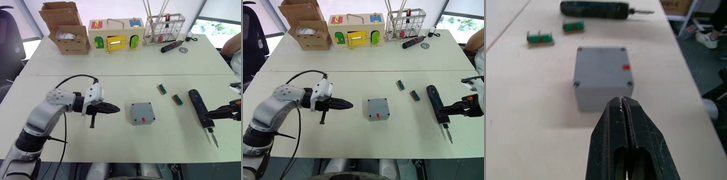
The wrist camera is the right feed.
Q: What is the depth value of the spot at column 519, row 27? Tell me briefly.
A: 334 millimetres from the camera.
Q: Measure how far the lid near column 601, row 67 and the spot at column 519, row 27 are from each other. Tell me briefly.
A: approx 266 millimetres
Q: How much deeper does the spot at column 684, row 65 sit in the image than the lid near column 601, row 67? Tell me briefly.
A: by 92 millimetres
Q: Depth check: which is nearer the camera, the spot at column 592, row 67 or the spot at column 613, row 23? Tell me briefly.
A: The spot at column 592, row 67 is the nearer one.
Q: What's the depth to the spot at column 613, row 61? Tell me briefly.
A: It's roughly 198 millimetres from the lens.
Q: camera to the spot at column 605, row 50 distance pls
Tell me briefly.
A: Roughly 210 millimetres from the viewpoint.
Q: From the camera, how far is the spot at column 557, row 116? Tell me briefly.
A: It's roughly 200 millimetres from the lens.
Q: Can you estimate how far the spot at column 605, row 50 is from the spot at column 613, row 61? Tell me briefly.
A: About 24 millimetres, straight-line.
